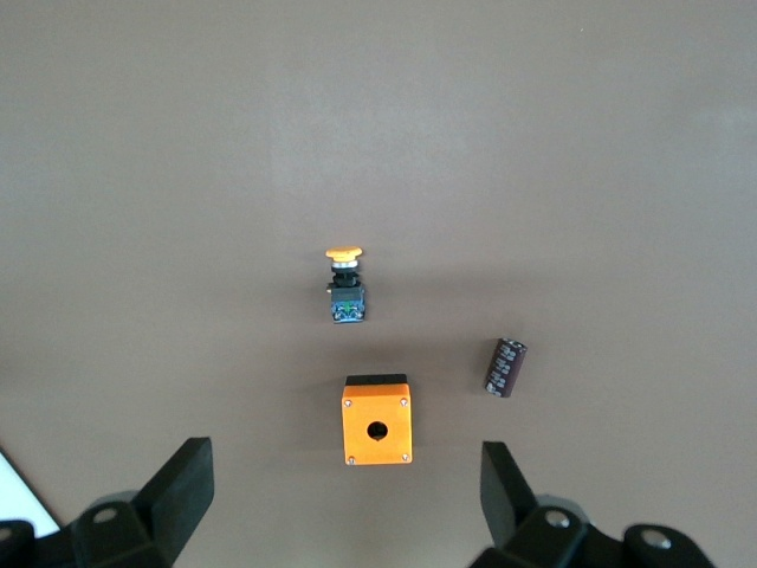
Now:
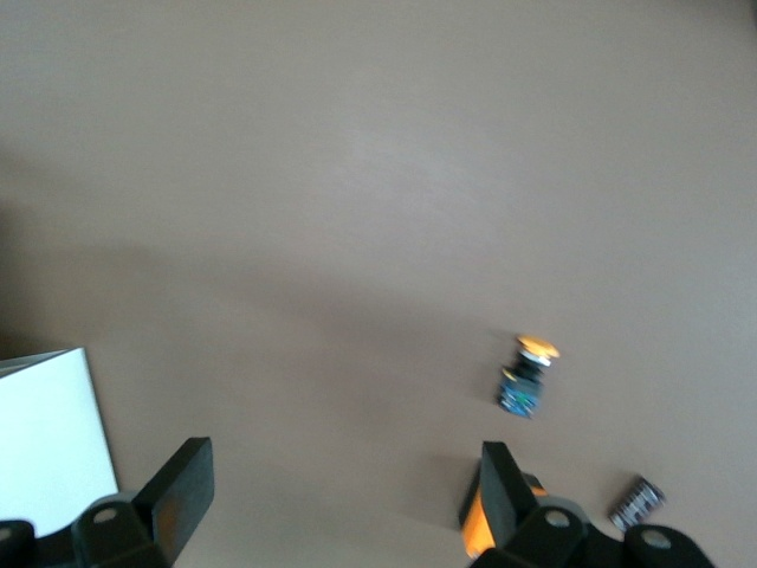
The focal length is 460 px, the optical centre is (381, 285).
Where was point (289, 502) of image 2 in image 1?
hidden
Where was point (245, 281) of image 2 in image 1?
[70, 293]
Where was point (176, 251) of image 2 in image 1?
[0, 289]
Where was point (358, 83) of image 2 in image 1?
[84, 76]
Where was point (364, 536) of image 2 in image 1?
[275, 481]
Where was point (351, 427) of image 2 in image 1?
[219, 388]
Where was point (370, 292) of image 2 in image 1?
[180, 262]
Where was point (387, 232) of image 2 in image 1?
[170, 202]
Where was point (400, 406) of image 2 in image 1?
[252, 354]
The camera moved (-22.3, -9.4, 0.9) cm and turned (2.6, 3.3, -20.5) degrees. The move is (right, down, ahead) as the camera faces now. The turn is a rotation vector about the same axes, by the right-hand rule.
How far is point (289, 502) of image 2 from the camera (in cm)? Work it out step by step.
Same point in image 1: hidden, so can't triangulate
Depth by eye: about 52.4 cm
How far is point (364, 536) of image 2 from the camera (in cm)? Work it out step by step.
Same point in image 1: (275, 481)
Lens distortion: small
Without the rotation = (275, 481) rotated by (-2.6, -3.3, 20.5) degrees = (176, 453)
Shift in x = 176 - 364 = -188 px
Pixels from centre = 176 - 381 = -205 px
Depth = (focal length * move right - pixels from centre * move ahead) / shift = (460 * (-22.3) - (-205) * 0.9) / (-188) = (-10258 - (-184.5)) / (-188) = -10073.5 / (-188) = 53.6 cm
